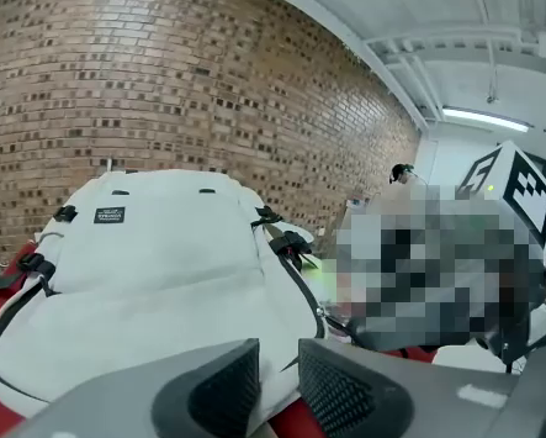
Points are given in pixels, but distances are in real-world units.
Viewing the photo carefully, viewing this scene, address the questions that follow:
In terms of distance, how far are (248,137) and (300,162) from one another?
0.544 metres

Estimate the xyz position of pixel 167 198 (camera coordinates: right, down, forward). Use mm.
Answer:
(-176, -39, 291)

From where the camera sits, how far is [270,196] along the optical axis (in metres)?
1.660

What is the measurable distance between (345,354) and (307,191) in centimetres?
186.2

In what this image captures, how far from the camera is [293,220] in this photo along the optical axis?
189.6cm

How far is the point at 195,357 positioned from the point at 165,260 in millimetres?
151

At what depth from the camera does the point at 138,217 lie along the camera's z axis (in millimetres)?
237

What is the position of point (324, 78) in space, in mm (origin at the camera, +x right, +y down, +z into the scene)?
(470, -1334, 1552)

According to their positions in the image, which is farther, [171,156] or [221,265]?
[171,156]

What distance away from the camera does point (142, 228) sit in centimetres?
22.2

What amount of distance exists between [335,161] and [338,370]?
83.14 inches

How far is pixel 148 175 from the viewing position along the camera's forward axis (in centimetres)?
33.9

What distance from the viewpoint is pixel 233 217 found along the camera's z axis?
0.914ft

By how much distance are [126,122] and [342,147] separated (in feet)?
6.276

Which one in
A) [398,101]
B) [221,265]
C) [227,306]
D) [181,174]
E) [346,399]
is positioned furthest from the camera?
[398,101]

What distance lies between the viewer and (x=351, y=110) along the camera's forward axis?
1.843 m

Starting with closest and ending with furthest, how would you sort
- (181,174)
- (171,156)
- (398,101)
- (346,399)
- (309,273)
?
(346,399), (309,273), (181,174), (171,156), (398,101)

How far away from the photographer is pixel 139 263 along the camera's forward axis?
0.177m

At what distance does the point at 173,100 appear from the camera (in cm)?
104.7

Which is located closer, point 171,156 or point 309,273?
point 309,273

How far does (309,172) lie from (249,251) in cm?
170.0

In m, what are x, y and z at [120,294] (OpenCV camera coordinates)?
(-0.147, 0.067, 0.139)

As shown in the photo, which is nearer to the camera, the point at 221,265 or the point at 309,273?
the point at 221,265
